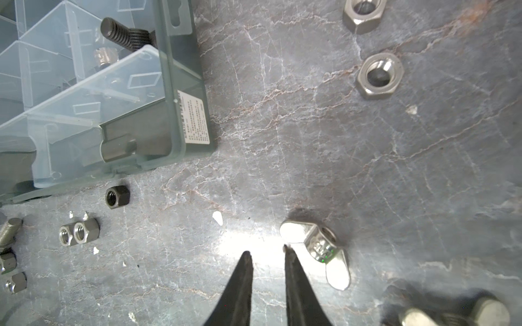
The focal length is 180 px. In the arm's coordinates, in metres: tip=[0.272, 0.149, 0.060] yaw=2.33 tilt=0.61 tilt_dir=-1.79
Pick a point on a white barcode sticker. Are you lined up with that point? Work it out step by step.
White barcode sticker: pixel (193, 109)
Spot straight below the gripper: (289, 228)
Gap right in the picture ≈ -0.065 m
Gap up in the picture ≈ 0.085 m
Picture right, in the arm's axes = (cos(yaw), sin(yaw)) = (cos(2.33), sin(2.33)) = (-0.688, 0.725)
Picture up, in the arm's axes = (-sin(yaw), cos(yaw)) = (-0.725, -0.688)
Move = gap right × picture right + gap up × picture up = -0.065 × (-0.688, 0.725) + 0.085 × (-0.725, -0.688) = (-0.017, -0.106) m
Target = tip + move = (0.272, 0.149) + (-0.017, -0.106) = (0.255, 0.043) m
Distance to move = √((-0.017)² + (-0.106)²) = 0.107 m
Lined up (within 0.02 m)? 0.107 ≥ 0.02, so no
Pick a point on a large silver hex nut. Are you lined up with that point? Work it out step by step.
Large silver hex nut: pixel (363, 11)
Spot straight below the gripper: (289, 228)
Gap right in the picture ≈ 0.052 m
Gap up in the picture ≈ 0.144 m
Picture right, in the arm's axes = (cos(yaw), sin(yaw)) = (cos(2.33), sin(2.33)) = (-0.688, 0.725)
Picture up, in the arm's axes = (-sin(yaw), cos(yaw)) = (-0.725, -0.688)
Move = gap right × picture right + gap up × picture up = 0.052 × (-0.688, 0.725) + 0.144 × (-0.725, -0.688) = (-0.140, -0.061) m
Target = tip + move = (0.272, 0.149) + (-0.140, -0.061) = (0.132, 0.088) m
Distance to move = √((-0.140)² + (-0.061)²) = 0.153 m
Lined up (within 0.02 m)? 0.153 ≥ 0.02, so no
